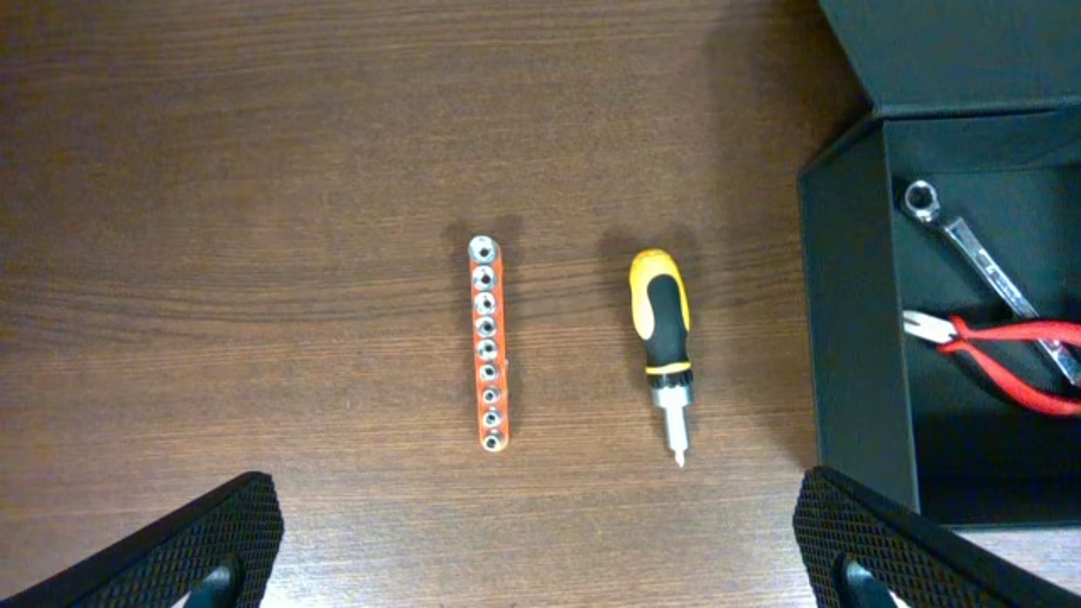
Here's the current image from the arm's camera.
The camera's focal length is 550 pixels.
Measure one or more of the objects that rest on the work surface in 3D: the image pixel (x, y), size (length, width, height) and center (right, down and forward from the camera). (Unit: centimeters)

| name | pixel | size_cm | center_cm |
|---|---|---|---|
| yellow and black screwdriver | [661, 314] | [11.3, 2.8, 3.2] | [6.9, 2.9, 30.1] |

